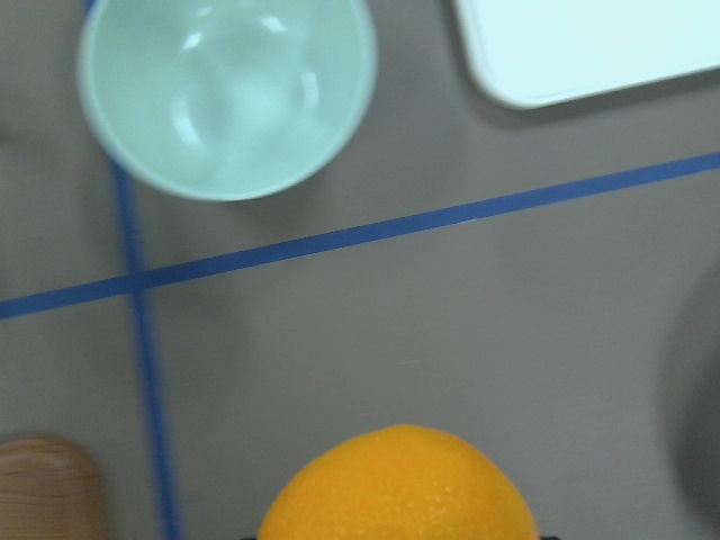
1. Tell me how far into the scene point (x=695, y=176) sits, measured from the camera. Use centimeters. A rough figure will do.
32 cm
2. distance from point (x=515, y=131) to point (x=695, y=176) (centimeters)? A rough figure will do.
11 cm
3. Is point (x=623, y=294) more than 15 cm from where the picture was taken? Answer yes or no.
yes
4. Say the depth of point (x=491, y=16). Use centimeters. A rough figure will do.
31 cm
5. Tell me the distance between point (x=122, y=413) and point (x=491, y=16). Use centimeters. A rough figure will do.
31 cm
